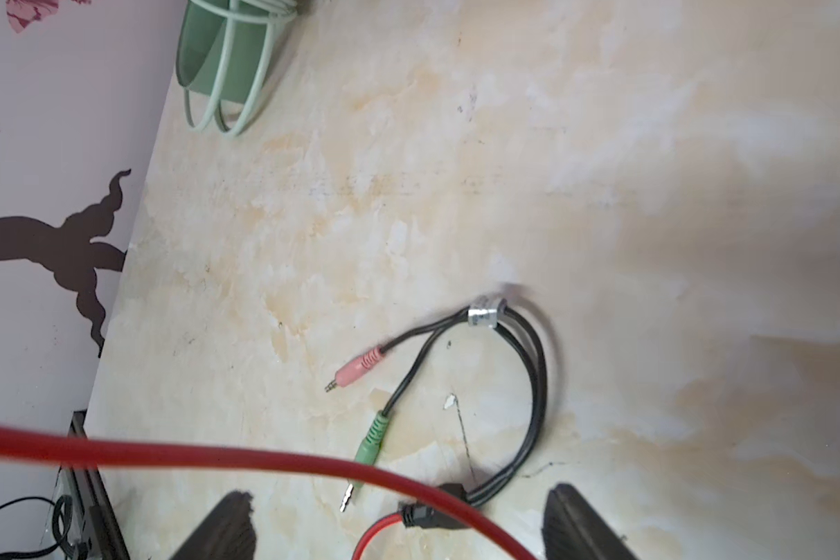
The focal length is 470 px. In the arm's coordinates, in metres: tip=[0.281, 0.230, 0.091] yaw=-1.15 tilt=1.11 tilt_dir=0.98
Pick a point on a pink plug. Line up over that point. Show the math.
Pink plug: at (367, 360)
Spot straight below the gripper: (576, 489)
Gap right in the picture ≈ -0.096 m
Gap up in the picture ≈ 0.048 m
Picture right, in the arm's axes = (cos(yaw), sin(yaw)) = (cos(-1.15), sin(-1.15)) = (0.408, -0.913)
Picture up, in the arm's axes = (-sin(yaw), cos(yaw)) = (0.913, 0.408)
Move = gap right * picture right + gap up * picture up = -0.096 * (0.408, -0.913) + 0.048 * (0.913, 0.408) = (0.005, 0.107) m
New position = tip + move = (0.281, 0.230) + (0.005, 0.107) = (0.286, 0.337) m
Length of the move = sqrt(0.005^2 + 0.107^2) = 0.107 m
Lined up before moving (within 0.02 m)? 0.107 >= 0.02, so no
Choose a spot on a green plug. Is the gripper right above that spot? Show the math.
Green plug: at (371, 444)
Spot straight below the gripper: (576, 489)
Gap right in the picture ≈ -0.089 m
Gap up in the picture ≈ 0.014 m
Picture right, in the arm's axes = (cos(yaw), sin(yaw)) = (cos(-1.15), sin(-1.15)) = (0.408, -0.913)
Picture up, in the arm's axes = (-sin(yaw), cos(yaw)) = (0.913, 0.408)
Move = gap right * picture right + gap up * picture up = -0.089 * (0.408, -0.913) + 0.014 * (0.913, 0.408) = (-0.024, 0.087) m
New position = tip + move = (0.281, 0.230) + (-0.024, 0.087) = (0.257, 0.317) m
Length of the move = sqrt((-0.024)^2 + 0.087^2) = 0.090 m
Lined up (within 0.02 m)? 0.090 >= 0.02, so no
